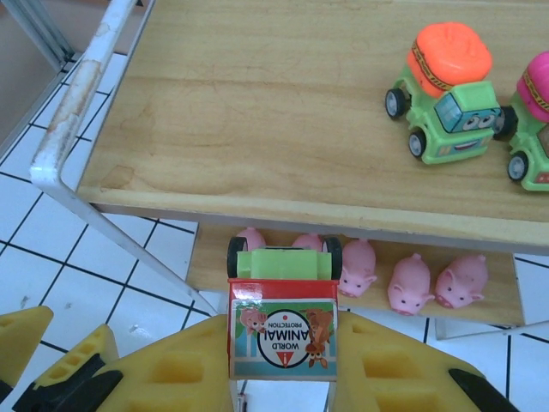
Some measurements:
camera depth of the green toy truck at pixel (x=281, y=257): 0.083 metres
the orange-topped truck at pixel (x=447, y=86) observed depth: 0.129 metres
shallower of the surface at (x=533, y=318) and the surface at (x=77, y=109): the surface at (x=77, y=109)
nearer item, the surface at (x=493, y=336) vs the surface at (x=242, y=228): the surface at (x=242, y=228)
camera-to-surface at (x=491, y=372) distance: 0.408 metres
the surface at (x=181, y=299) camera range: 0.457 metres
